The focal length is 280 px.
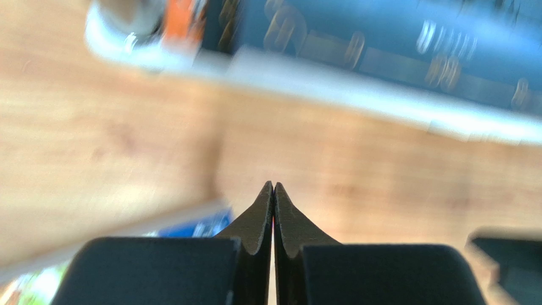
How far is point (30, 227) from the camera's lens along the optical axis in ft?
0.592

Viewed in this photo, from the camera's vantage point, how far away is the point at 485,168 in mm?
298

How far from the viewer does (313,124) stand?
23.6cm

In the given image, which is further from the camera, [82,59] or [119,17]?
[82,59]

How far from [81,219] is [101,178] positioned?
3.1 centimetres

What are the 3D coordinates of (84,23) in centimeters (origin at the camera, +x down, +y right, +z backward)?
(-8.9, -12.9, -18.4)

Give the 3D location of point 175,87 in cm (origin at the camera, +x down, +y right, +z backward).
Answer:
(-5.0, -7.4, -20.3)

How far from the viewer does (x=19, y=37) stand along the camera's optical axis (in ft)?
0.572

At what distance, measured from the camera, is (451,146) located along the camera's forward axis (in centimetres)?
28.2

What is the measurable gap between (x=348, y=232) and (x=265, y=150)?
0.358ft

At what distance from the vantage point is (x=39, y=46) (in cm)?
17.7

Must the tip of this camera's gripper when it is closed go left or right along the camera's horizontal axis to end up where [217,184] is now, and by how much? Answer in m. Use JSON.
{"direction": "left", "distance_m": 0.044}

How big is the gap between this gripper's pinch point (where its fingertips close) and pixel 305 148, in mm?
93

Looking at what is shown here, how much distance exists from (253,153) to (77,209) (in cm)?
12.9

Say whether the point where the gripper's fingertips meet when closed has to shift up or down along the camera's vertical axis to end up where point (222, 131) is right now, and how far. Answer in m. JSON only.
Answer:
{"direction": "up", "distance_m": 0.038}

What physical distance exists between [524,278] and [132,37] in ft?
0.864

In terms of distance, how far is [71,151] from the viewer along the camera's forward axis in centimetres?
18.5

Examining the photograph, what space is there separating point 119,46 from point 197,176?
0.105 m

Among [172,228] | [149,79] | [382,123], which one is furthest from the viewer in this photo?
[382,123]

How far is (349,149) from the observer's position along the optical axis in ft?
0.811

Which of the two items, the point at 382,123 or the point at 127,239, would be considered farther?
the point at 382,123

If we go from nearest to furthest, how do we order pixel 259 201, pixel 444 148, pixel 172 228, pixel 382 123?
pixel 259 201, pixel 172 228, pixel 382 123, pixel 444 148

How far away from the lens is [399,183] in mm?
265

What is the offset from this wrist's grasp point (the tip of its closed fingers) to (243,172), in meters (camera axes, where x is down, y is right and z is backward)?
(-0.005, -0.024, -0.071)

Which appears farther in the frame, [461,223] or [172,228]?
[461,223]

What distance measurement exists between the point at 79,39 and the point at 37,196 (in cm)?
10.9

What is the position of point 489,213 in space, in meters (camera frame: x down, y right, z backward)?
(0.065, 0.239, -0.302)
